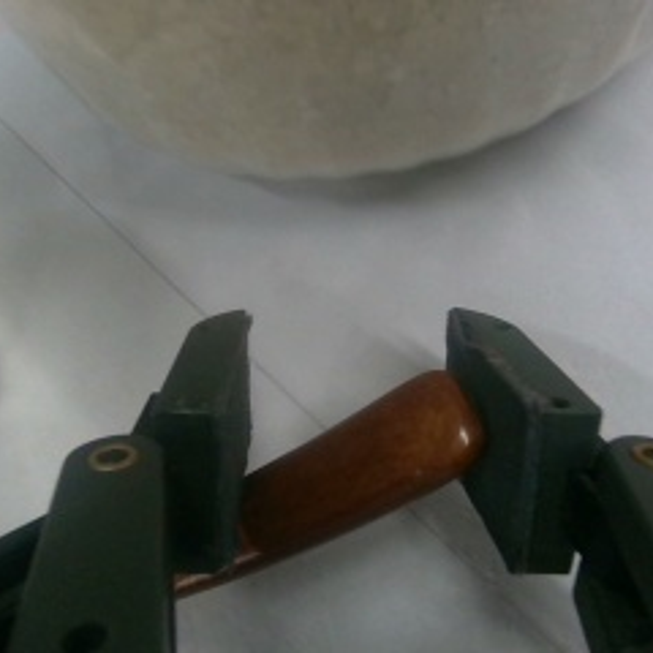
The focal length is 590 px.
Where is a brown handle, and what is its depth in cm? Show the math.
Position in the image: (404, 447)
Edge pixels: (298, 449), (340, 532)
Size in the image = √((340 − 298)² + (532 − 449)²) = 93 px
Actual size ≈ 1.3 cm
Depth = focal length × actual size / size in the image = 590 × 1.3 / 93 = 8.2 cm
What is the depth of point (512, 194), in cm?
13.0
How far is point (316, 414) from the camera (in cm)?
12.1
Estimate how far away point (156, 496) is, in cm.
6.3
